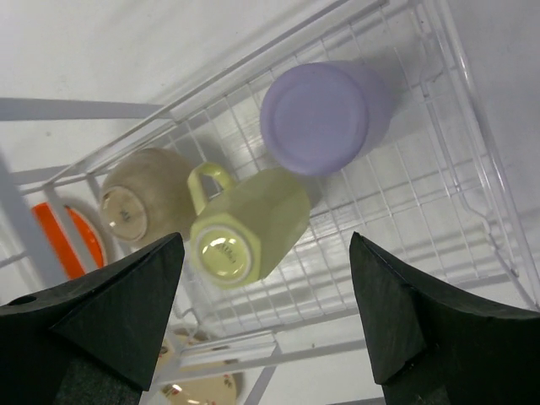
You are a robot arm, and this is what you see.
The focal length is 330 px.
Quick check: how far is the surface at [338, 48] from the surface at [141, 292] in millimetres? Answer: 303
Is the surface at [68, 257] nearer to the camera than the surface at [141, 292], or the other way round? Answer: surface at [141, 292]
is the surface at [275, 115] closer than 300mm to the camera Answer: yes
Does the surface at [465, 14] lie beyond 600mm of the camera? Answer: no
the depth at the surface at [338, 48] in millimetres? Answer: 326
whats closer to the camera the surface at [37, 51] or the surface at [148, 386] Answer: surface at [148, 386]
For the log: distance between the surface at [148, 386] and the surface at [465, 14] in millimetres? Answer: 354
